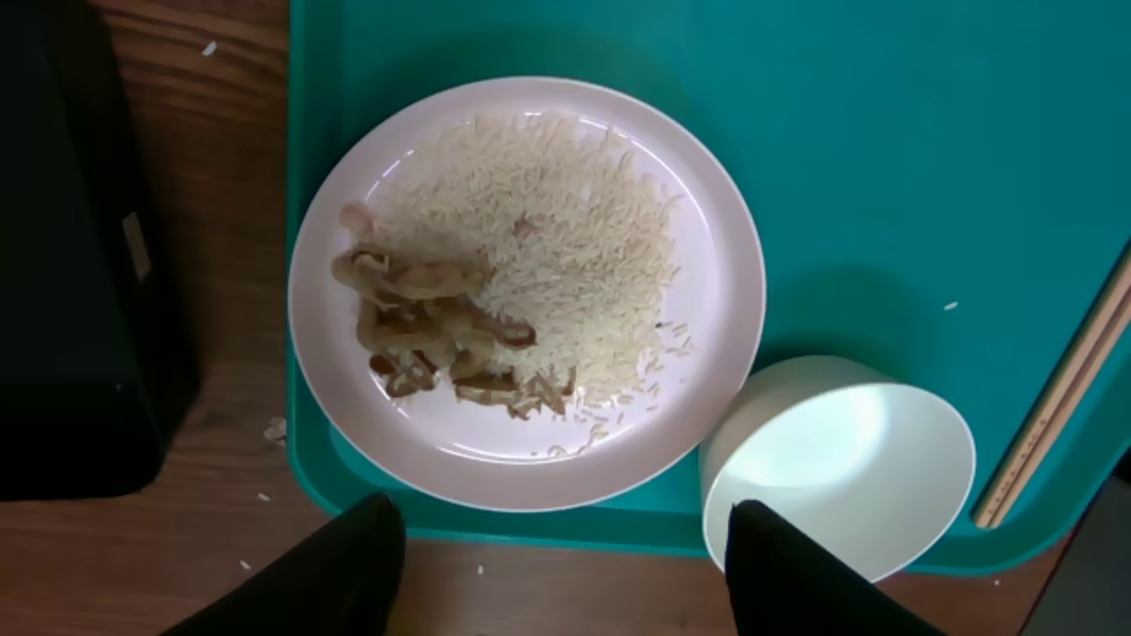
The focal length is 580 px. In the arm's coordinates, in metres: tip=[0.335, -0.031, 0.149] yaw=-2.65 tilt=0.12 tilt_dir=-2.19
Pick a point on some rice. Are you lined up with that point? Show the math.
Rice: pixel (529, 239)
Spot straight below the gripper: (528, 269)
Offset right in the image ≈ 0.000 m
Offset up in the image ≈ 0.011 m
Image right, in the arm's axes = (cos(yaw), sin(yaw)) = (cos(-2.65), sin(-2.65)) = (-0.882, -0.472)
Image up, in the arm's axes = (-sin(yaw), cos(yaw)) = (0.472, -0.882)
Move = offset right * image right + offset up * image up = 0.000 * (-0.882, -0.472) + 0.011 * (0.472, -0.882) = (0.005, -0.010) m
Goal = tip + move = (0.335, -0.031) + (0.005, -0.010) = (0.340, -0.041) m
Length of the move = sqrt(0.005^2 + (-0.010)^2) = 0.011 m
Lined up (within 0.02 m)? 0.011 < 0.02, so yes
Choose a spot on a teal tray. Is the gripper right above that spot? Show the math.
Teal tray: pixel (849, 143)
Spot straight below the gripper: (528, 269)
Offset right in the image ≈ 0.129 m
Offset up in the image ≈ 0.044 m
Image right, in the arm's axes = (cos(yaw), sin(yaw)) = (cos(-2.65), sin(-2.65)) = (-0.882, -0.472)
Image up, in the arm's axes = (-sin(yaw), cos(yaw)) = (0.472, -0.882)
Move = offset right * image right + offset up * image up = 0.129 * (-0.882, -0.472) + 0.044 * (0.472, -0.882) = (-0.093, -0.100) m
Goal = tip + move = (0.335, -0.031) + (-0.093, -0.100) = (0.242, -0.131) m
Length of the move = sqrt((-0.093)^2 + (-0.100)^2) = 0.137 m
Lined up (within 0.02 m)? 0.137 >= 0.02, so no
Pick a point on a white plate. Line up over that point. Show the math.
White plate: pixel (725, 302)
Spot straight below the gripper: (528, 269)
Offset right in the image ≈ 0.082 m
Offset up in the image ≈ -0.019 m
Image right, in the arm's axes = (cos(yaw), sin(yaw)) = (cos(-2.65), sin(-2.65)) = (-0.882, -0.472)
Image up, in the arm's axes = (-sin(yaw), cos(yaw)) = (0.472, -0.882)
Move = offset right * image right + offset up * image up = 0.082 * (-0.882, -0.472) + (-0.019) * (0.472, -0.882) = (-0.081, -0.022) m
Goal = tip + move = (0.335, -0.031) + (-0.081, -0.022) = (0.254, -0.053) m
Length of the move = sqrt((-0.081)^2 + (-0.022)^2) = 0.084 m
Already lined up (within 0.02 m)? 0.084 >= 0.02, so no
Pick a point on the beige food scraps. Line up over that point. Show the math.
Beige food scraps: pixel (433, 327)
Spot straight below the gripper: (528, 269)
Offset right in the image ≈ -0.036 m
Offset up in the image ≈ -0.021 m
Image right, in the arm's axes = (cos(yaw), sin(yaw)) = (cos(-2.65), sin(-2.65)) = (-0.882, -0.472)
Image up, in the arm's axes = (-sin(yaw), cos(yaw)) = (0.472, -0.882)
Move = offset right * image right + offset up * image up = -0.036 * (-0.882, -0.472) + (-0.021) * (0.472, -0.882) = (0.022, 0.036) m
Goal = tip + move = (0.335, -0.031) + (0.022, 0.036) = (0.357, 0.005) m
Length of the move = sqrt(0.022^2 + 0.036^2) = 0.042 m
Already lined up (within 0.02 m)? 0.042 >= 0.02, so no
